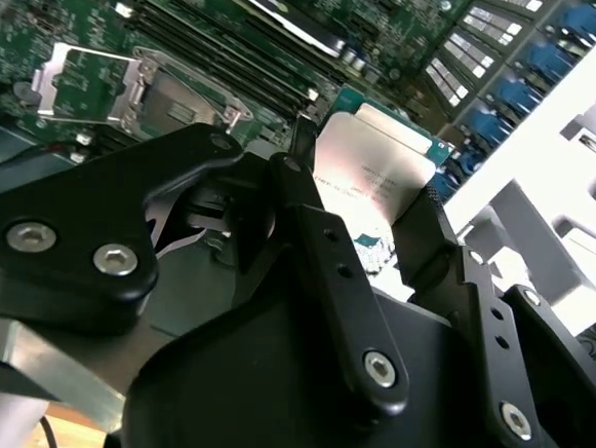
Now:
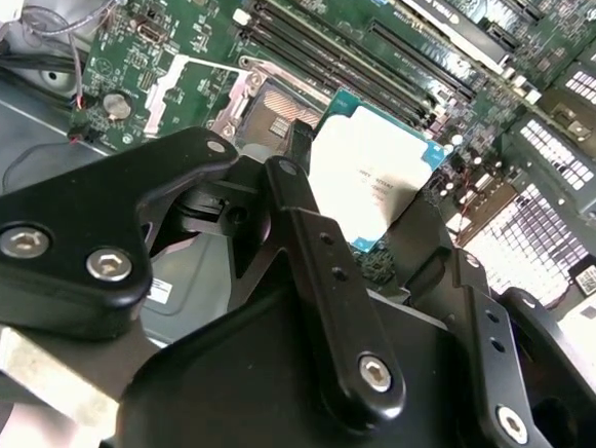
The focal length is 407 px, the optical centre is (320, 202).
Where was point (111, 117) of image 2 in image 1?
[22, 103]
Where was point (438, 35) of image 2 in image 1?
[271, 22]
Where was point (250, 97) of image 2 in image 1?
[147, 84]
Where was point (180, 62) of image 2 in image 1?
[62, 48]
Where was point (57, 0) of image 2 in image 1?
out of view
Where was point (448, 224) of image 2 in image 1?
hidden
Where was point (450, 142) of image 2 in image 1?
hidden
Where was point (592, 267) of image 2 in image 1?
hidden
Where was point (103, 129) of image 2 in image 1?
[18, 115]
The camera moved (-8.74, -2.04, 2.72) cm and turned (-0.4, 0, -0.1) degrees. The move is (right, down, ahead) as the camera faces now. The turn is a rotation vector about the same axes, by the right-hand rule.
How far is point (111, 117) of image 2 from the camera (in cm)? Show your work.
In image 1: (22, 103)
Lens distortion: small
With the camera's turn undone = (22, 103) rotated by (0.4, 0, 0.1) degrees = (22, 99)
Disparity in x = 22 - 111 = -89 px
Pixels from centre = 22 - 320 = -298 px
Depth = (focal length * move right - pixels from centre * move ahead) / disparity = (407 * (-8.74) - (-298) * 2.72) / (-89) = (-3557.18 - (-810.56)) / (-89) = -2746.62 / (-89) = 30.9 cm
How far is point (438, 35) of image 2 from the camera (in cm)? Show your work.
In image 1: (271, 22)
Lens distortion: small
With the camera's turn undone = (271, 22) rotated by (0.4, 0, 0.1) degrees = (271, 19)
Disparity in x = 271 - 438 = -167 px
Pixels from centre = 271 - 320 = -49 px
Depth = (focal length * move right - pixels from centre * move ahead) / disparity = (407 * (-8.74) - (-49) * 2.72) / (-167) = (-3557.18 - (-133.28)) / (-167) = -3423.9 / (-167) = 20.5 cm
